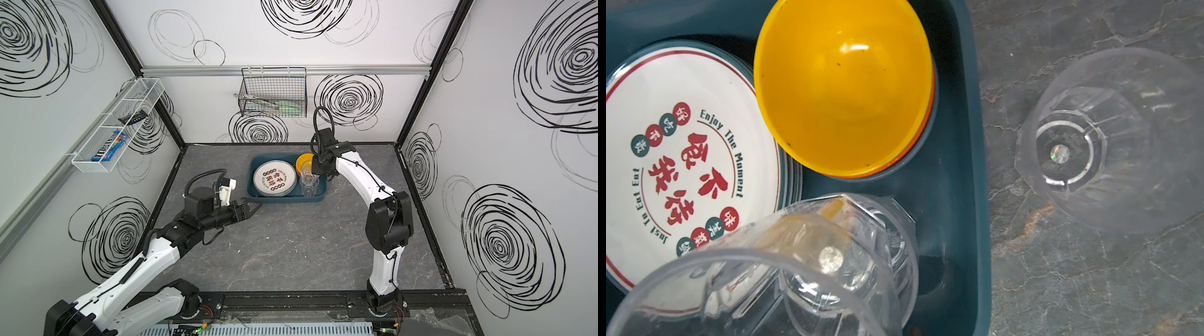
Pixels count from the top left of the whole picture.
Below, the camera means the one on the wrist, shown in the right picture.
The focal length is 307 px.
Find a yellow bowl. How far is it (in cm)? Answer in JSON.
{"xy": [842, 74], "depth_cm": 21.4}
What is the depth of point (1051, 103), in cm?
23.4
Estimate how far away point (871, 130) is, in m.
0.21
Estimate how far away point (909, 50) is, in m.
0.18
